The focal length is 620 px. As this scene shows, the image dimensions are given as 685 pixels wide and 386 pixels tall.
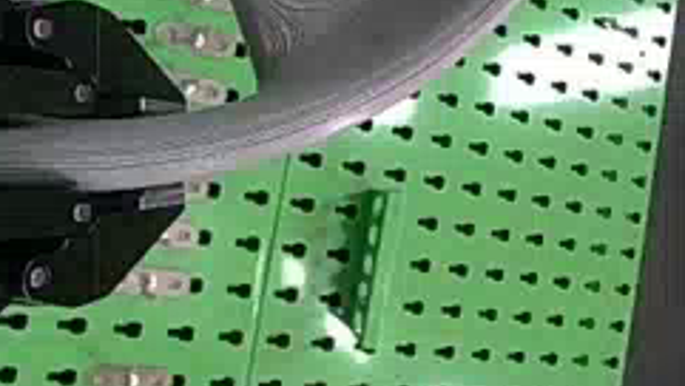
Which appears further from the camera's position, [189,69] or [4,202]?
[189,69]

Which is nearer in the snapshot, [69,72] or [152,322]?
[69,72]

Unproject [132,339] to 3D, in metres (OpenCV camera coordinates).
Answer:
(-0.204, 0.144, 0.654)

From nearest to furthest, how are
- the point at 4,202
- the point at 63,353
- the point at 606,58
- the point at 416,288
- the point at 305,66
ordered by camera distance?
the point at 4,202 → the point at 305,66 → the point at 63,353 → the point at 416,288 → the point at 606,58

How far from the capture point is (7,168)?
0.389 ft

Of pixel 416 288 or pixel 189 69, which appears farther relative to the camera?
pixel 416 288

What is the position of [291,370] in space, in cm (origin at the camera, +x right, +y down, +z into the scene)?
(-5.2, 19.2, 69.5)

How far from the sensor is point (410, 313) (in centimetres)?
72.4

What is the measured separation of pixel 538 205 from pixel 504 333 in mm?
167

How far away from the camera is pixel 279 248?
0.683m

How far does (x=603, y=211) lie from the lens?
0.790 metres

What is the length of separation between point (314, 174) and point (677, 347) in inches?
25.84

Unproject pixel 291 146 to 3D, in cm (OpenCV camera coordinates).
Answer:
(-1.0, -1.0, 12.8)

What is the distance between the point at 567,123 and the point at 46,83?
0.731m

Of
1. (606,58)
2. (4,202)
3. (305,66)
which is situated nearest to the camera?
(4,202)

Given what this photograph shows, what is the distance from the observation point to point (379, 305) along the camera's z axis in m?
0.639

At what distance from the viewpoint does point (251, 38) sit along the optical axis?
0.477 ft

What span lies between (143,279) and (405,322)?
0.286m

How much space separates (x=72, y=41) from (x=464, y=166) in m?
0.640

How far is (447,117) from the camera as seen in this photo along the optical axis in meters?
0.721

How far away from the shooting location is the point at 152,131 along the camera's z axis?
0.124 meters

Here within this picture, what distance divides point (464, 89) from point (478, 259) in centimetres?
20.8

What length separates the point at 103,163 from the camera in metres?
0.120
